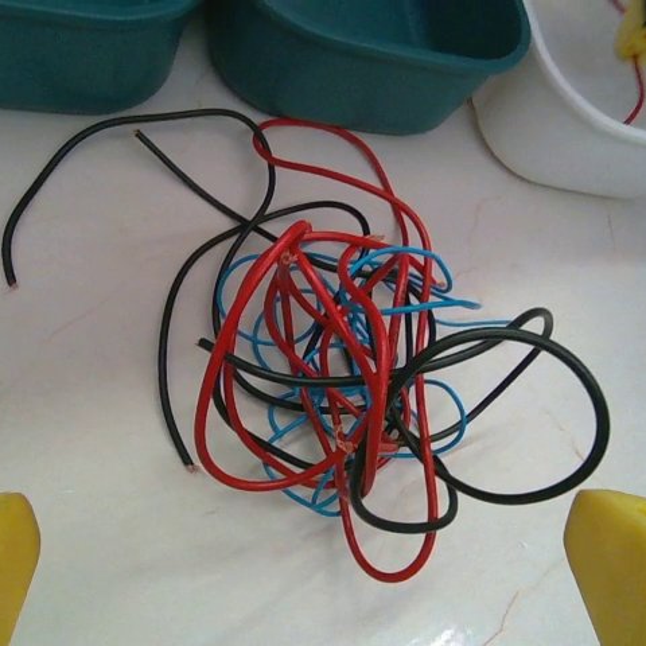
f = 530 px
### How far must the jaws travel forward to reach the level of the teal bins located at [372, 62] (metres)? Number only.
0.188

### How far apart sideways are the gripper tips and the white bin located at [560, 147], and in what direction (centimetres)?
right 14.4

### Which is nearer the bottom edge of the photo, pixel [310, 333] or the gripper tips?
the gripper tips

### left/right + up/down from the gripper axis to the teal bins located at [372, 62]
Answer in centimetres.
right 3.2 / up 7.5

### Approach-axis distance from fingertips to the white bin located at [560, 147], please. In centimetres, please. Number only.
23.2

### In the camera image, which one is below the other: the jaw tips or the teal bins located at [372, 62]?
the jaw tips

